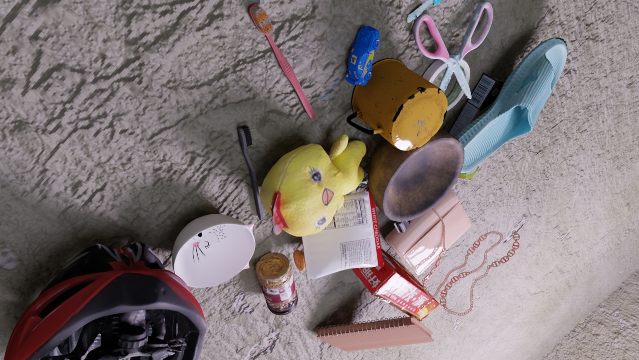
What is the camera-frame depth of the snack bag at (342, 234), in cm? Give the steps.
Edges: (302, 242), (378, 227)
Physical size parallel to the image plane ≈ 12.4 cm
Size in pixels = sqrt((378 - 302)^2 + (242 - 227)^2) = 77 px
Focal length ≈ 460 px
Distance = focal length * physical size / size in pixels = 460 * 12.4 / 77 = 74.1 cm
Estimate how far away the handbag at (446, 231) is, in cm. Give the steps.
Edges: (521, 224), (453, 314)
Physical size parallel to the image plane ≈ 20.9 cm
Size in pixels = sqrt((521 - 453)^2 + (314 - 224)^2) = 113 px
Distance = focal length * physical size / size in pixels = 460 * 20.9 / 113 = 85.1 cm
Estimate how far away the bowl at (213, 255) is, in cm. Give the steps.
Edges: (172, 250), (254, 250)
Physical size parallel to the image plane ≈ 11.4 cm
Size in pixels = 254 - 172 = 82 px
Distance = focal length * physical size / size in pixels = 460 * 11.4 / 82 = 64.0 cm
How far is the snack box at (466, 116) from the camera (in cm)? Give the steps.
Edges: (492, 77), (460, 177)
Physical size parallel to the image plane ≈ 18.8 cm
Size in pixels = sqrt((492 - 460)^2 + (177 - 77)^2) = 105 px
Distance = focal length * physical size / size in pixels = 460 * 18.8 / 105 = 82.4 cm
